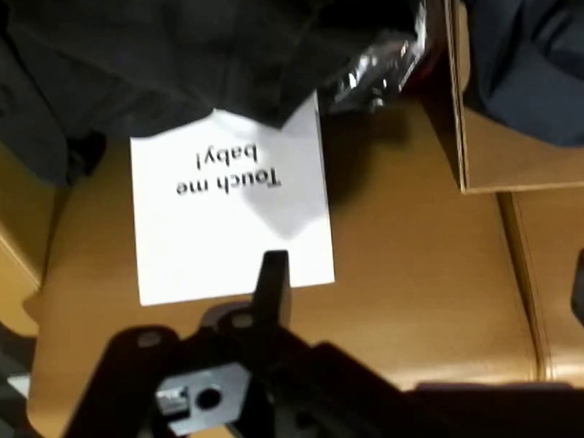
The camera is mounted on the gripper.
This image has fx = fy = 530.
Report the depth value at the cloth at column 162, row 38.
21.2 inches
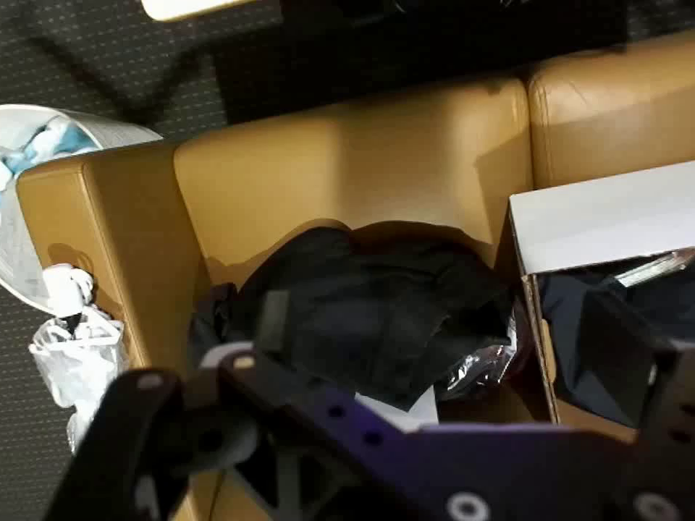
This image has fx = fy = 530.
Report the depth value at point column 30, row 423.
62.1 inches
